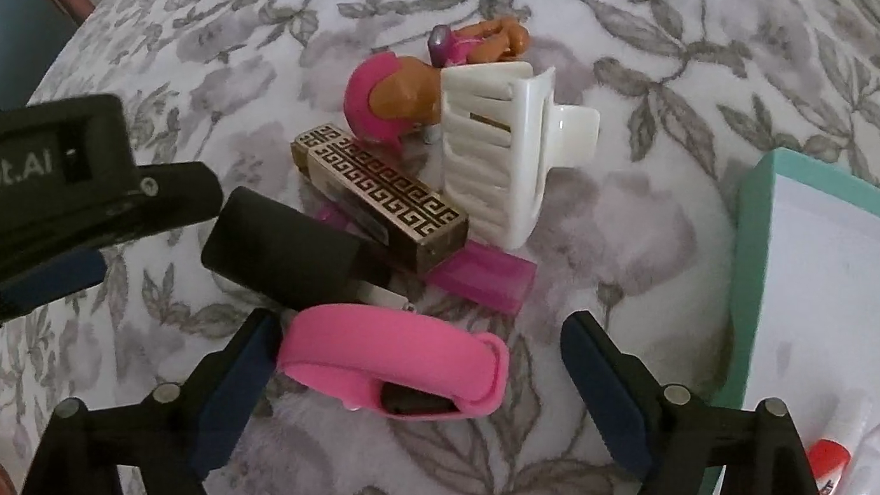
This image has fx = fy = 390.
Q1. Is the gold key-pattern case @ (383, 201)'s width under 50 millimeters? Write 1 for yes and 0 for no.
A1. 1

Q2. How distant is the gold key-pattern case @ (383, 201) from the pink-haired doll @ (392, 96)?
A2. 3.6 centimeters

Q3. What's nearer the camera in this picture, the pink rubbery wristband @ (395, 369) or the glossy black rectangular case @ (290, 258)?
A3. the pink rubbery wristband

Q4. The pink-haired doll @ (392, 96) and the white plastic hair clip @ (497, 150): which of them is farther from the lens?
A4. the pink-haired doll

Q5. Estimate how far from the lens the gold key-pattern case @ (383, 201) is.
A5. 12.2 centimeters

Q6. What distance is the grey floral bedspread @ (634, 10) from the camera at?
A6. 16.4 centimeters

